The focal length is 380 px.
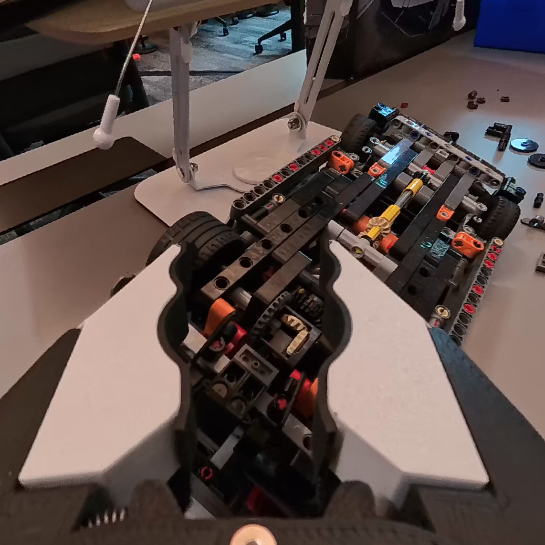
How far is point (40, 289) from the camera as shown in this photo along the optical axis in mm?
285

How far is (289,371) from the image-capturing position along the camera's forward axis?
15.0 centimetres

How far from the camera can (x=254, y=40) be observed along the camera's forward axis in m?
3.42

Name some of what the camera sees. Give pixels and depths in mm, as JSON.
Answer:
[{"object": "black Lego car chassis", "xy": [393, 213], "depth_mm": 216}]

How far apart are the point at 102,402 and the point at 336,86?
0.57m

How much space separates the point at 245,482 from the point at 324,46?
34.8cm

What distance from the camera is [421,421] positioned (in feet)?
0.23

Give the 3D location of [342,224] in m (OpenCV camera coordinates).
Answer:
(0.037, -0.025, 0.207)

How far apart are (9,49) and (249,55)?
2453 mm

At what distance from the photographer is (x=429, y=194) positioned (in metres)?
0.24

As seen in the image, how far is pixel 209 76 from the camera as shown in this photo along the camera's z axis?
111.58 inches

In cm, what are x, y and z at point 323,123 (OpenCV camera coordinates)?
(6.0, -17.5, 46.4)

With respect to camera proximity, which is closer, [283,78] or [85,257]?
[85,257]

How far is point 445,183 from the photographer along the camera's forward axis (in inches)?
9.90

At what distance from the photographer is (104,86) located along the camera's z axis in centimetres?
117.0
